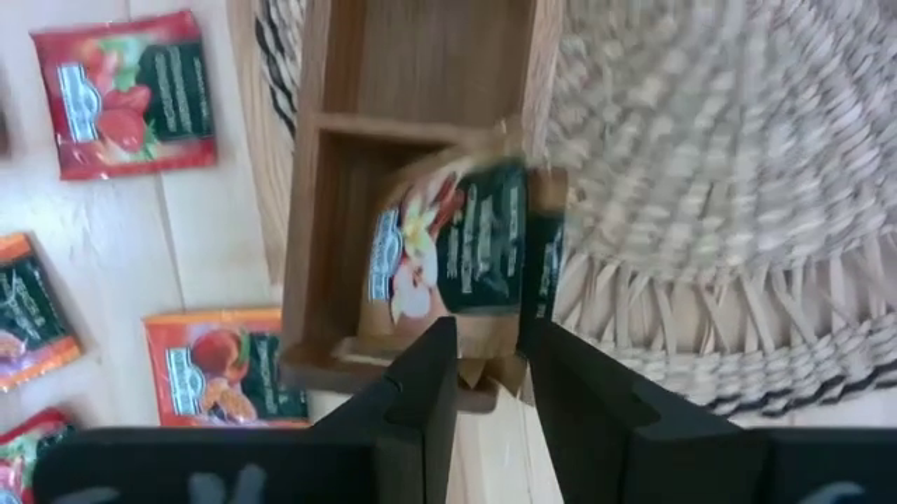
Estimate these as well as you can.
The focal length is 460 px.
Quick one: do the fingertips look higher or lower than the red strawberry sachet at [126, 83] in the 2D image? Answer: lower
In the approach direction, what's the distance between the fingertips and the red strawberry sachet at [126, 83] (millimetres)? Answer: approx. 117 millimetres
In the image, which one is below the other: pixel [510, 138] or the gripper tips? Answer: the gripper tips
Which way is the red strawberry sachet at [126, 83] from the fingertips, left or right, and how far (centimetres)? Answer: 15.3 centimetres to the left
